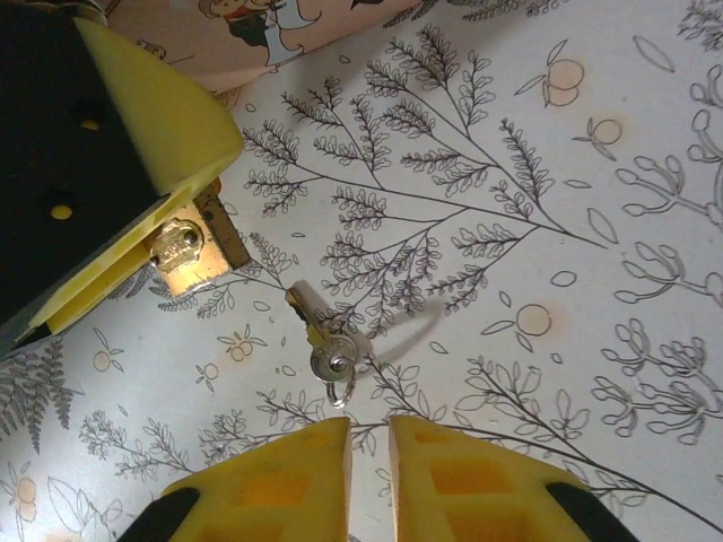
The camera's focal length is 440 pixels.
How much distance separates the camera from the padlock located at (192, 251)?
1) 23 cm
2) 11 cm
2)

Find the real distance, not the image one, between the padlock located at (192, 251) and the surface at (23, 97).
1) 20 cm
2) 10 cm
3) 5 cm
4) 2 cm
3)

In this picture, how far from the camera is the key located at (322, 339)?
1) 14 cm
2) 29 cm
1)

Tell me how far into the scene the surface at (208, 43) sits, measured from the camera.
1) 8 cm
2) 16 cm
2)

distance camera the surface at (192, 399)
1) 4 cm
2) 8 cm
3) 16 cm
3)

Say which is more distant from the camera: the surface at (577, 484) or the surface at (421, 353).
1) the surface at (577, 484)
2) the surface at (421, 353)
2)

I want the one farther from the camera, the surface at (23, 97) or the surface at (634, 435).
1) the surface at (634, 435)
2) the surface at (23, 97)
1)

